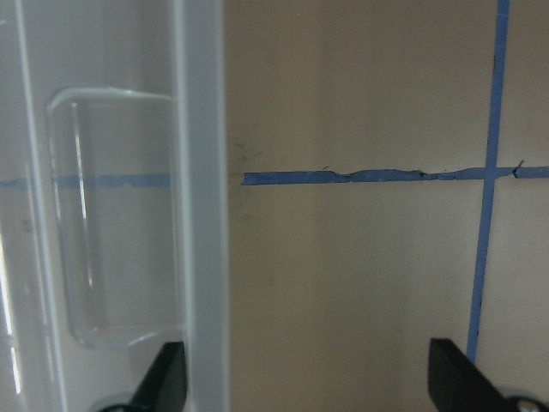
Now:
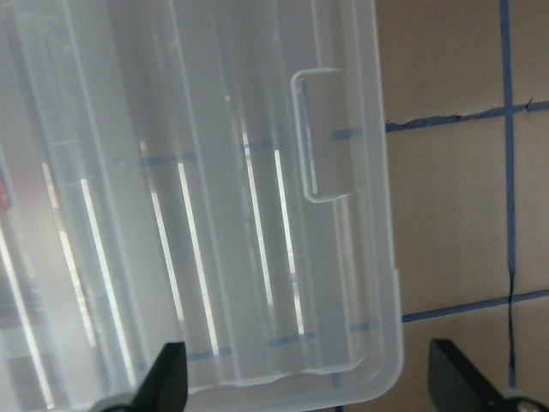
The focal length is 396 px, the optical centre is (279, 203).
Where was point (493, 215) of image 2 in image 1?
[454, 307]
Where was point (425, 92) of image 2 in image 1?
[381, 134]
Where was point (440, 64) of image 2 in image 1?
[405, 100]
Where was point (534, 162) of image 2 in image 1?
[516, 245]
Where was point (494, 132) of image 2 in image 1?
[468, 198]
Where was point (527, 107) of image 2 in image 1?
[514, 172]
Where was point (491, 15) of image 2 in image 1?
[482, 41]
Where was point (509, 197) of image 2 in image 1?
[478, 286]
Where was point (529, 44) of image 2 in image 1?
[529, 88]
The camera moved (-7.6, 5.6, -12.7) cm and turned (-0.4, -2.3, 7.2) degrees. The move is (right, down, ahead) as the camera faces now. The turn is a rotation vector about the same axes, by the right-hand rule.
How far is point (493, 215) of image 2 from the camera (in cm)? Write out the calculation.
In image 1: (454, 307)
Lens distortion: small
Corrected for the turn = (454, 307) rotated by (0.4, 2.3, -7.2) degrees = (485, 282)
Parallax in y = 282 − 215 = 67 px
Pixels from centre = 282 − 203 = 79 px
Depth = (focal length × move down − pixels from centre × move ahead) ÷ parallax = (396 × 5.6 − 79 × (-12.7)) ÷ 67 = (2217.6 − (-1003.3)) ÷ 67 = 3220.9 ÷ 67 = 48.1 cm
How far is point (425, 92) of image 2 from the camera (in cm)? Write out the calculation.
In image 1: (381, 134)
Lens distortion: small
Corrected for the turn = (381, 134) rotated by (0.4, 2.3, -7.2) degrees = (388, 117)
Parallax in x = 388 − 425 = -37 px
Pixels from centre = 388 − 279 = 109 px
Depth = (focal length × move right − pixels from centre × move ahead) ÷ parallax = (396 × (-7.6) − 109 × (-12.7)) ÷ (-37) = (-3009.6 − (-1384.3)) ÷ (-37) = -1625.3 ÷ (-37) = 43.9 cm
